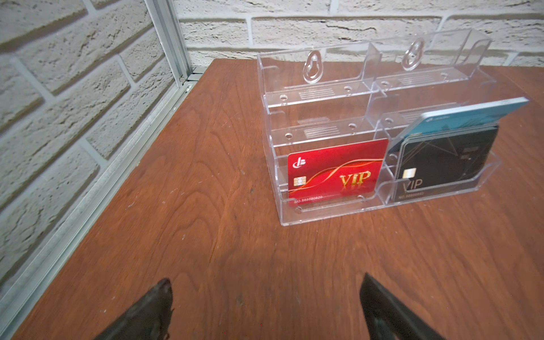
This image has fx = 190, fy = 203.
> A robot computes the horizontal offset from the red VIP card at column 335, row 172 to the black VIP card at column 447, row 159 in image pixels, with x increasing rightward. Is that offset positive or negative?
Positive
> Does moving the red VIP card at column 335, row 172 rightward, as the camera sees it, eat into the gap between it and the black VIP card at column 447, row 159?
Yes
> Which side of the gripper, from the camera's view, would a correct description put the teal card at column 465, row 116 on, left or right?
Right
